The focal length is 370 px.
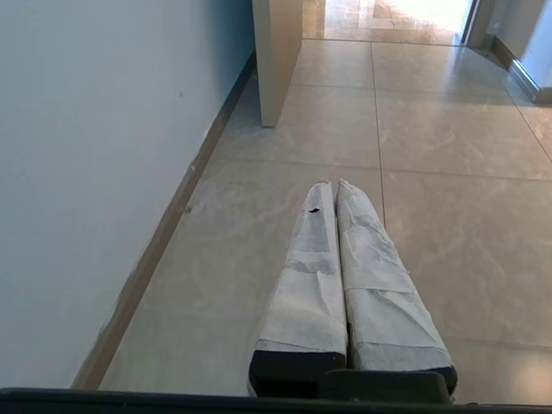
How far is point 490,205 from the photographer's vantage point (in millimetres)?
1121

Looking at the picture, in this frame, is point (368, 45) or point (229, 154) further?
point (368, 45)

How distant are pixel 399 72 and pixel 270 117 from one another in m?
0.824

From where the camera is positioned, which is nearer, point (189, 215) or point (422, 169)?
point (189, 215)

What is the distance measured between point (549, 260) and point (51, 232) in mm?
1160

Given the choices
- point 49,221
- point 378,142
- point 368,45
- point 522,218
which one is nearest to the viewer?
point 49,221

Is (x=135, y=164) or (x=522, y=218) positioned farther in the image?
(x=522, y=218)

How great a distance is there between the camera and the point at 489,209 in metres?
1.108

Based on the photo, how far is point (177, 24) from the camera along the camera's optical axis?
1.024 m

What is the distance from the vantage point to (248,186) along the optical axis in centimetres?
122.2

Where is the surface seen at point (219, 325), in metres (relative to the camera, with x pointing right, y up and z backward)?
(-0.129, -0.272, -0.858)

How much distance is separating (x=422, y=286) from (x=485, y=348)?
0.191m

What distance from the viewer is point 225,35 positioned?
1457mm

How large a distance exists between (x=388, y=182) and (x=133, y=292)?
82.7 centimetres

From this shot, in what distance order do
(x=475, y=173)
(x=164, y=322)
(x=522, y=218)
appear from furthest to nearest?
1. (x=475, y=173)
2. (x=522, y=218)
3. (x=164, y=322)

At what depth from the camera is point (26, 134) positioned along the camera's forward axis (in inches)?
22.30

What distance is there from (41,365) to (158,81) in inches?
26.07

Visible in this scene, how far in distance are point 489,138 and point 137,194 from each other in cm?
127.4

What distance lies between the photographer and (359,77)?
5.946 ft

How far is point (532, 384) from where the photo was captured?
73.0 centimetres

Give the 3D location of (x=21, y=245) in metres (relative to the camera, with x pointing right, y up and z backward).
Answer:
(-0.377, -0.057, -0.573)

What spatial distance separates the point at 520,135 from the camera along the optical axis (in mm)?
1399

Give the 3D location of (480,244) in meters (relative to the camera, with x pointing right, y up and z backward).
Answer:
(0.575, -0.104, -1.010)
